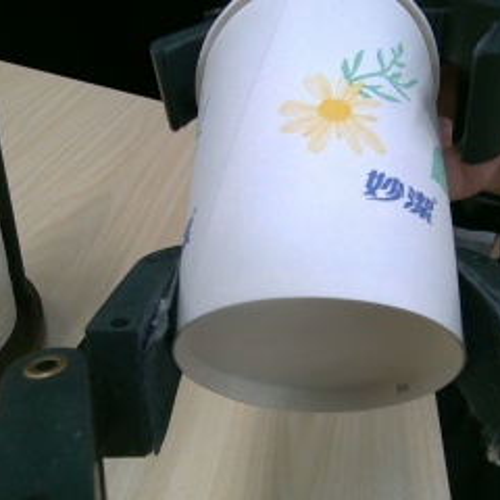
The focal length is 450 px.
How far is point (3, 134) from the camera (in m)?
0.376
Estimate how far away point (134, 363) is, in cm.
6.7
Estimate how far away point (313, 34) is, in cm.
8.2
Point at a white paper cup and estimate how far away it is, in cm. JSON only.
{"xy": [319, 319], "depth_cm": 6.5}
